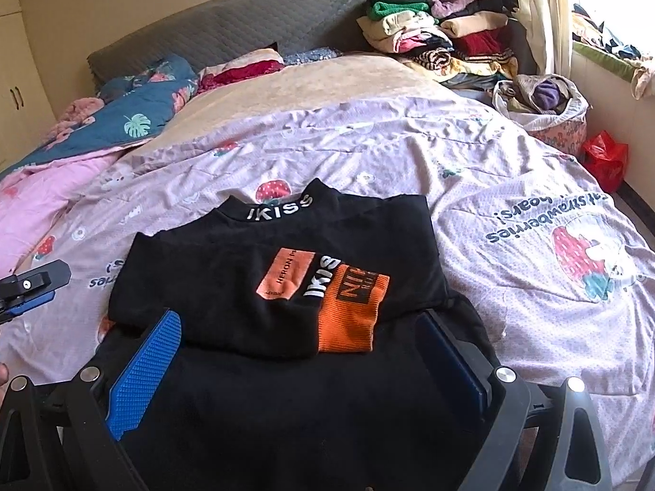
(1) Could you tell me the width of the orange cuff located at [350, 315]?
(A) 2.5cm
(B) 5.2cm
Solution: B
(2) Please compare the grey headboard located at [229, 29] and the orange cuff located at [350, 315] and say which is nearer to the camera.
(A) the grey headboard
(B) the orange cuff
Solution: B
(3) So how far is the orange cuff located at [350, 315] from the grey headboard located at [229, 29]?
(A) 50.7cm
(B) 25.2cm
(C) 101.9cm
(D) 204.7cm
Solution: D
